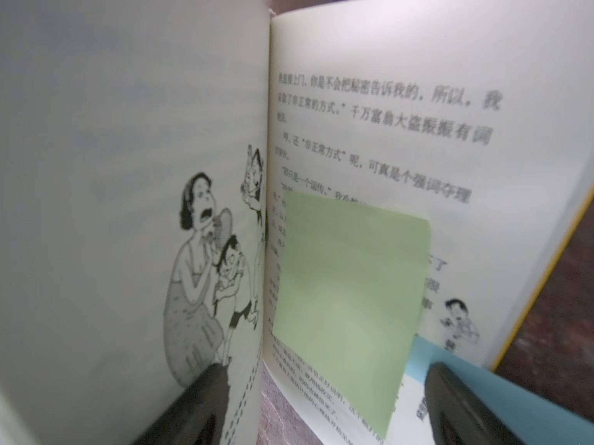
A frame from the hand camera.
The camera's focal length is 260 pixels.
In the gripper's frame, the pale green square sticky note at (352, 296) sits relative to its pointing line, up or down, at 0.013m up.
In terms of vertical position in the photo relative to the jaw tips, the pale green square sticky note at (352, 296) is further up.
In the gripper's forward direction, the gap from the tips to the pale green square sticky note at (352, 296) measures 0.025m.
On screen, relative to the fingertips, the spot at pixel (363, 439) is lower.
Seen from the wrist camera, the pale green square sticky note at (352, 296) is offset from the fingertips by 0.011m to the right.
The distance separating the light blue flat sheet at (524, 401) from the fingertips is 0.062m.
